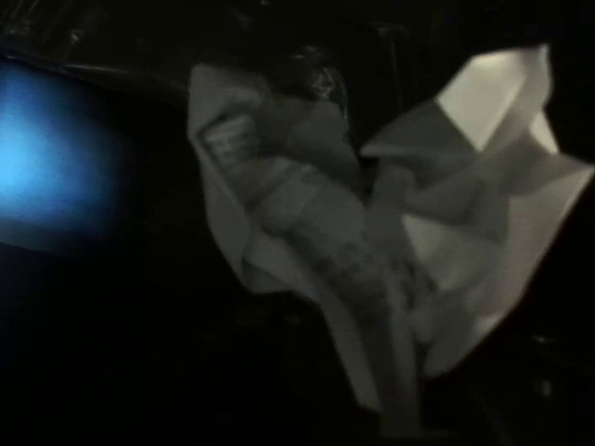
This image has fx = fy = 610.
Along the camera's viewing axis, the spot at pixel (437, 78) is 18 in out.
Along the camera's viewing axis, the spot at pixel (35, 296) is 21 in out.
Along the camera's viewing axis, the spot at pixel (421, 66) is 18 in out.
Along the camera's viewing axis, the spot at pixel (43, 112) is 20 in out.
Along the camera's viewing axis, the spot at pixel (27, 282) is 21 in out.
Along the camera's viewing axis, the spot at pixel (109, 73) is 15 in out.
